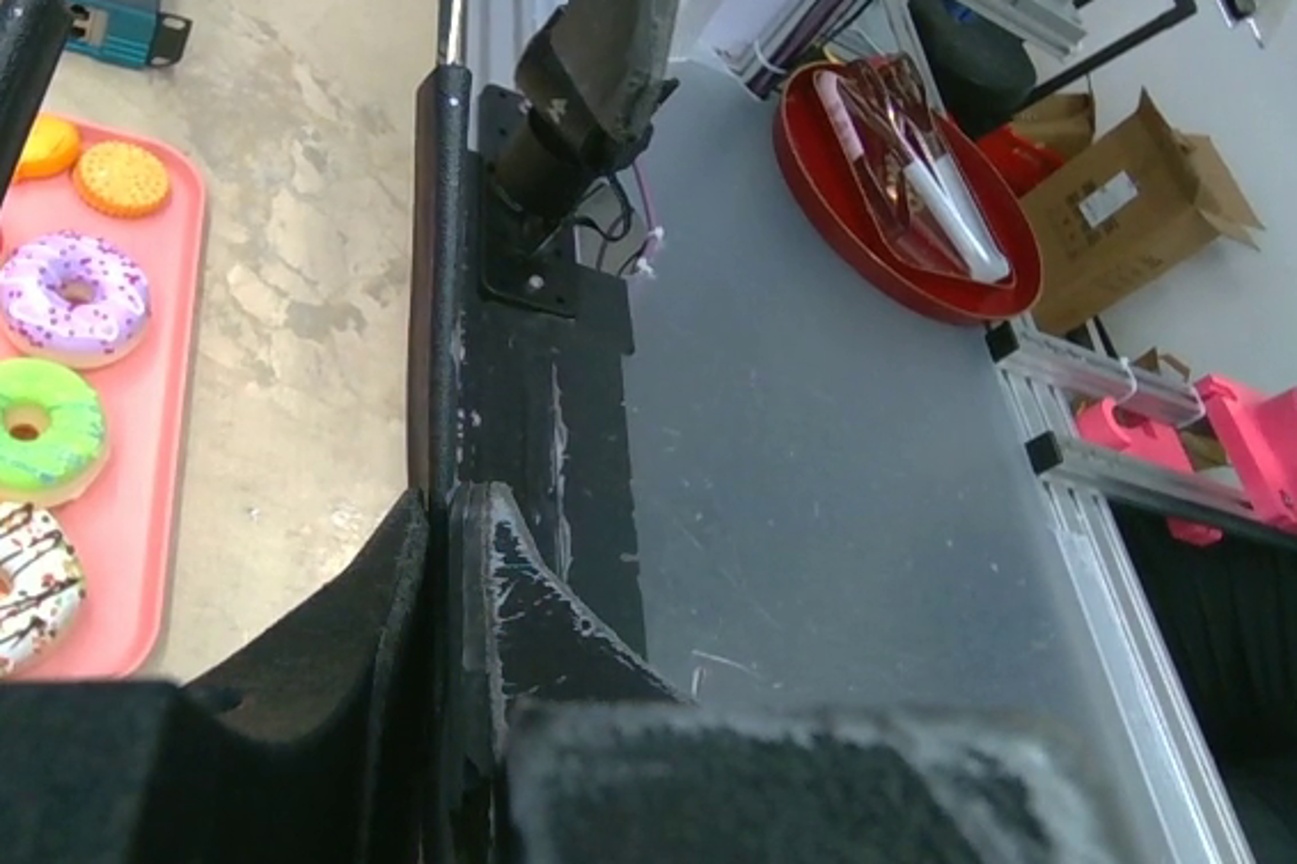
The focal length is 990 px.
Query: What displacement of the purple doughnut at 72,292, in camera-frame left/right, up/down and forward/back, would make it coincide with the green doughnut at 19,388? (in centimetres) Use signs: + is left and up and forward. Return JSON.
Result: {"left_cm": 0.2, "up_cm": -4.3, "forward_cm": -4.7}
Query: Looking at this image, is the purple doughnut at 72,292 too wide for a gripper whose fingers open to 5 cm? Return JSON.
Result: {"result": true}
